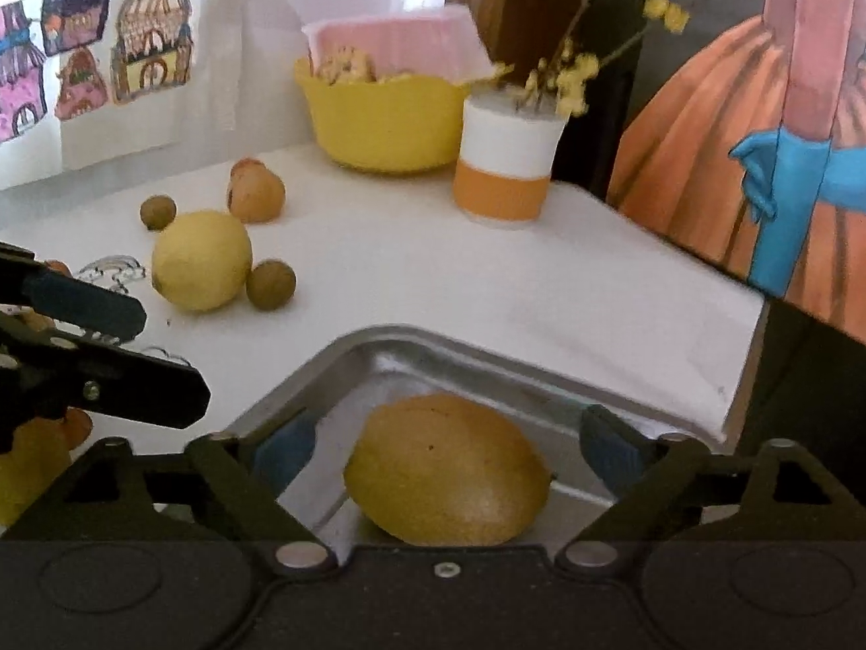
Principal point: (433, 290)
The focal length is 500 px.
Could you estimate the x, y, z coordinates of the orange-and-white cup relative to the camera? I'd like them in metres, and the axes are x right, y down, z forward. (0.042, -0.090, 0.376)
